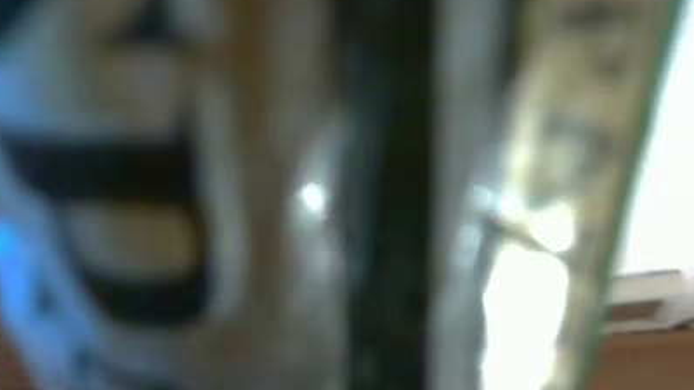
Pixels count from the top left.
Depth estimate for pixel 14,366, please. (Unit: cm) roughly 15 centimetres
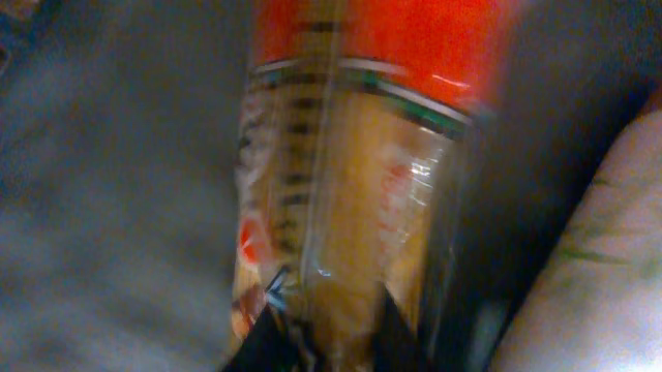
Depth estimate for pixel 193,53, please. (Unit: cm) roughly 13 centimetres
